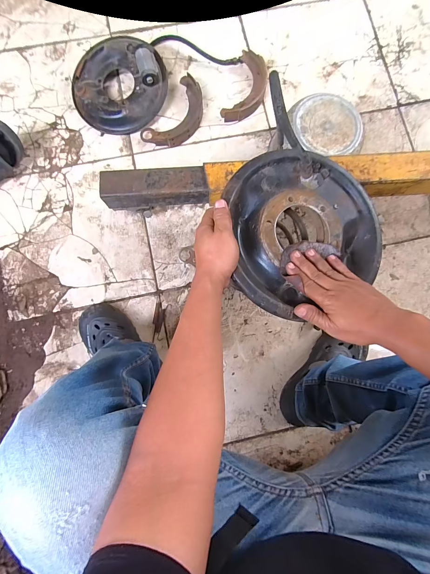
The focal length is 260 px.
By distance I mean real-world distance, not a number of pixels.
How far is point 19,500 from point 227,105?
36.36 inches

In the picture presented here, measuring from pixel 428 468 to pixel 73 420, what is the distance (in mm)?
382

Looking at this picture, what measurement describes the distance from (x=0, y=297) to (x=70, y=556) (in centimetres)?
70.2

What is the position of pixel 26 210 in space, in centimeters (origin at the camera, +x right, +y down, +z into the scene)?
(-51.4, -20.8, 72.3)

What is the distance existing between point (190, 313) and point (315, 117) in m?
0.605

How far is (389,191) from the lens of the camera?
2.030ft

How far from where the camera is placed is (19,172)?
2.420 ft

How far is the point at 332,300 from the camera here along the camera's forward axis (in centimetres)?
35.7

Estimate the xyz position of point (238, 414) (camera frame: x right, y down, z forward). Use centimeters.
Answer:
(6.0, 31.8, 66.1)

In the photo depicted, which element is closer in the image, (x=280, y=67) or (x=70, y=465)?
(x=70, y=465)

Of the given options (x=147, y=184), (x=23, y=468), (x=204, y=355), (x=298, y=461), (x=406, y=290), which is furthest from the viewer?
(x=406, y=290)

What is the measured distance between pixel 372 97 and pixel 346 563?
1.035m

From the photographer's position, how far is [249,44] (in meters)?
0.790

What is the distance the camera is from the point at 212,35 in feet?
2.613

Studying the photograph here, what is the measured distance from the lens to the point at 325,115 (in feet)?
2.093

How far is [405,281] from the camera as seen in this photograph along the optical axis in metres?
0.720

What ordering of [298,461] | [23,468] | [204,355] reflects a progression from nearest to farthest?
[23,468] → [204,355] → [298,461]

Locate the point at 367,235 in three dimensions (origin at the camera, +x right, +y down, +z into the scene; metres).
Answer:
(0.252, -0.085, 0.438)

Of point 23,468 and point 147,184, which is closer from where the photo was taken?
point 23,468

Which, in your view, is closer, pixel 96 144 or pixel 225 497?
pixel 225 497

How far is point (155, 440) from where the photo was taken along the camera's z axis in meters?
0.237

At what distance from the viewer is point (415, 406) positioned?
1.115ft

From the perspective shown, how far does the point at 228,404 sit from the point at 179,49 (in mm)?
1009
